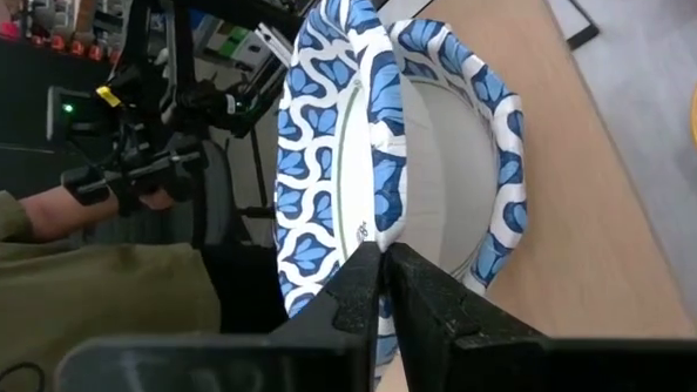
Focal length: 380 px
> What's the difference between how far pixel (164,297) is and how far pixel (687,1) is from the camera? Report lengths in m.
0.396m.
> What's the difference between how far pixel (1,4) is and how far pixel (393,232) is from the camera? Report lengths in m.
2.348m.
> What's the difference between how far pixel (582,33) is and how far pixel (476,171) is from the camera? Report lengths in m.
0.171m.
